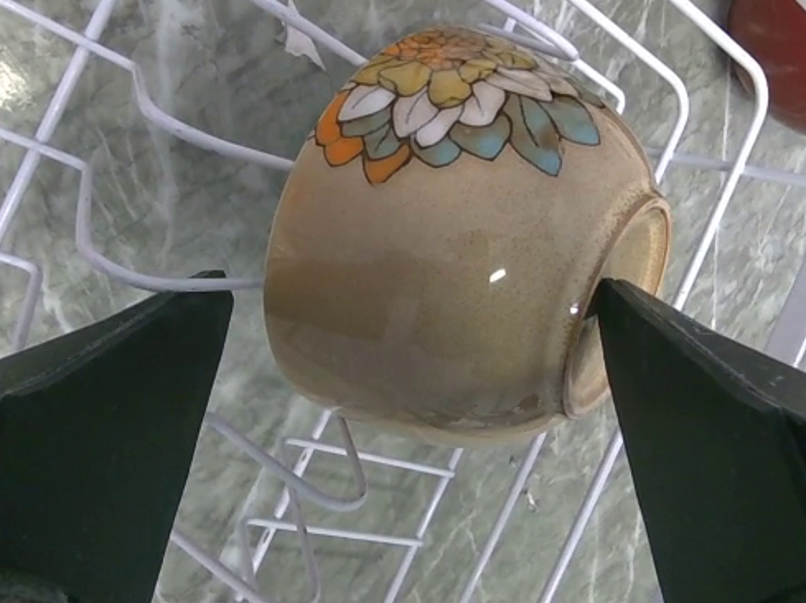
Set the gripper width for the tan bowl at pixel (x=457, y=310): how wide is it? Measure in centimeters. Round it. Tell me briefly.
The width across the tan bowl at pixel (x=457, y=310) works out to 7cm.
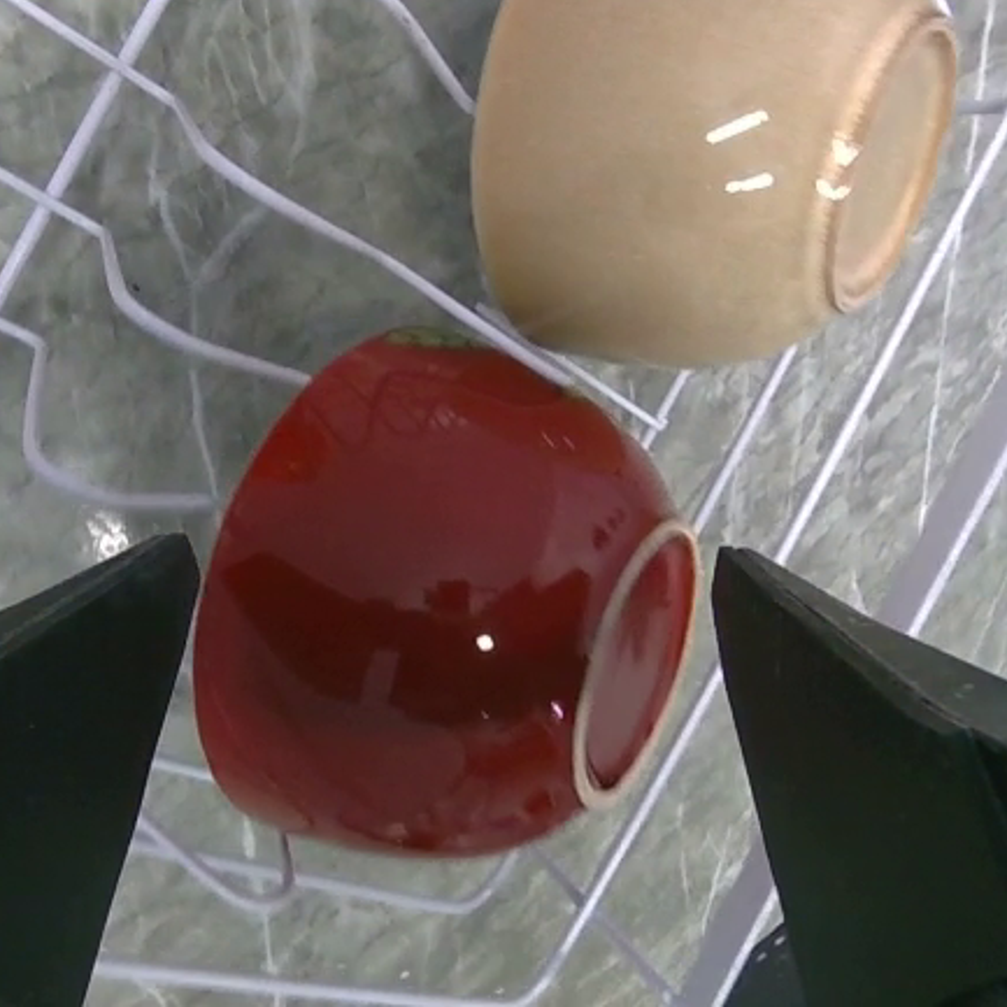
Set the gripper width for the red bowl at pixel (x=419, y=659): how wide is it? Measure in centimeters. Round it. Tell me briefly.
The width across the red bowl at pixel (x=419, y=659) works out to 10cm.
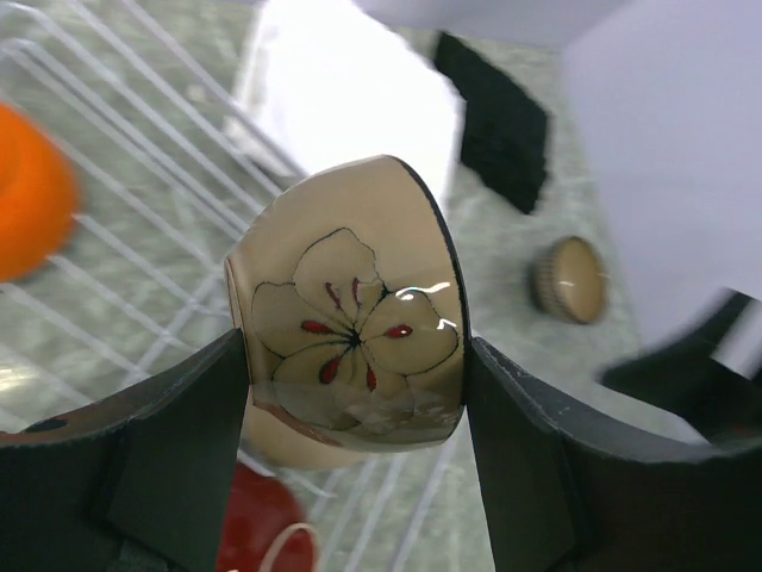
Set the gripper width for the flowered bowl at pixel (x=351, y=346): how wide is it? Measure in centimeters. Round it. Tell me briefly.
The width across the flowered bowl at pixel (x=351, y=346) works out to 7cm.
